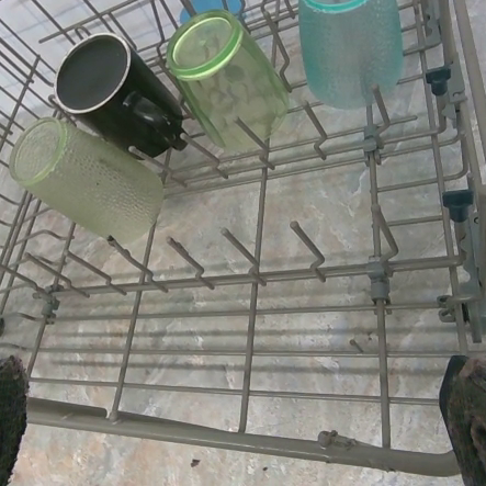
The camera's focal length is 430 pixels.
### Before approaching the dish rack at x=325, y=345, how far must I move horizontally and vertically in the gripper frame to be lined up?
69 millimetres to the right, then 139 millimetres down

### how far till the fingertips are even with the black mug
about 299 millimetres

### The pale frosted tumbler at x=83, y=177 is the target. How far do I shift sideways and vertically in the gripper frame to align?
112 millimetres to the left, then 38 millimetres down

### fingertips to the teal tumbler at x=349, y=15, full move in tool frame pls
73 millimetres to the right, then 73 millimetres up, then 224 millimetres forward

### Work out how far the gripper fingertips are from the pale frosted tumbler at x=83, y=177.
about 267 millimetres

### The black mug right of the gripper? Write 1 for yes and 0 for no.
0

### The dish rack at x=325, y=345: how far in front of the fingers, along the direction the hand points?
about 169 millimetres

